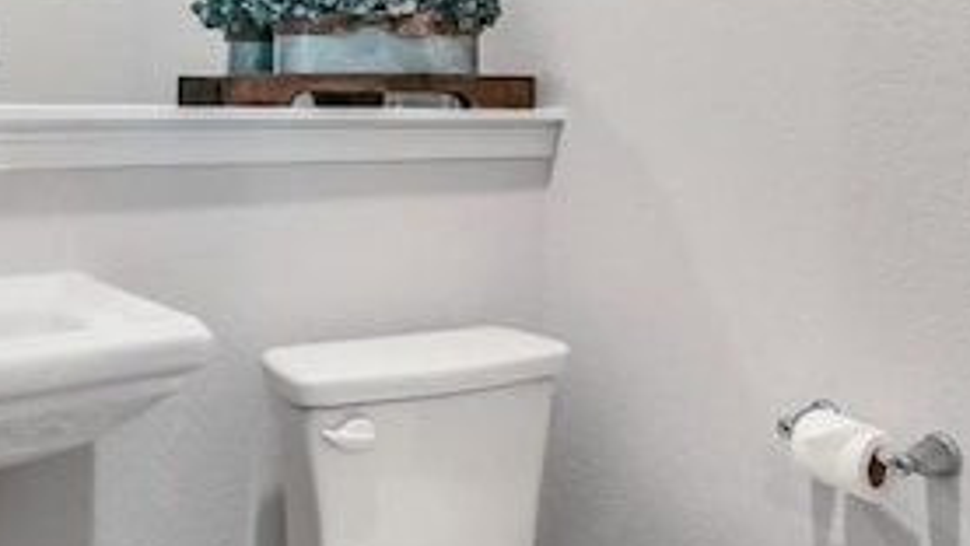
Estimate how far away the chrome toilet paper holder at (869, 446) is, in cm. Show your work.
Edge pixels: (778, 426), (959, 476)
Actual span ≈ 21.2 cm
Span in the image = sqrt((959 - 778)^2 + (476 - 426)^2) = 188 px
Focal length ≈ 1150 px
Distance from the camera = focal length * actual span / span in the image = 1150 * 21.2 / 188 = 129.7 cm
